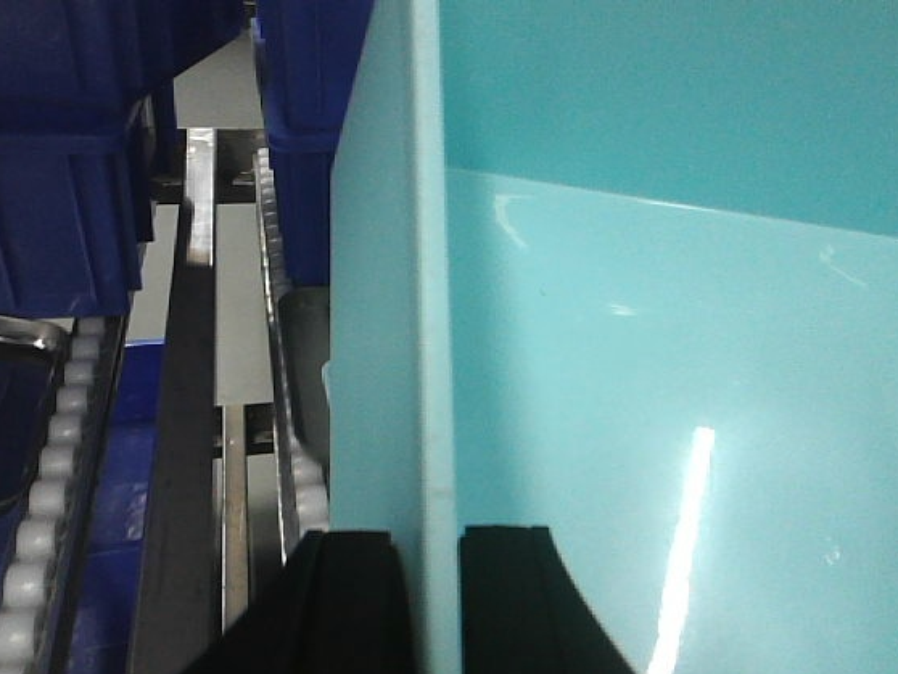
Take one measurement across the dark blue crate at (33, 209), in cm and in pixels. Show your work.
Actual size ≈ 15.8 cm
Edge pixels: (33, 131), (33, 316)
Size in the image = 316 - 131 = 185 px
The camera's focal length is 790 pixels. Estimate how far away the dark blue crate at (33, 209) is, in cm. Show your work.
Depth = focal length * actual size / size in the image = 790 * 15.8 / 185 = 67.5 cm
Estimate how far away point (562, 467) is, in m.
0.216
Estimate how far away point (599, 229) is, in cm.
24.2
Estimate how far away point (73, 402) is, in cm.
63.1
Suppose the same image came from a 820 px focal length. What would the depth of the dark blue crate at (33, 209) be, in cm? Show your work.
Depth = focal length * actual size / size in the image = 820 * 15.8 / 185 = 70.0 cm
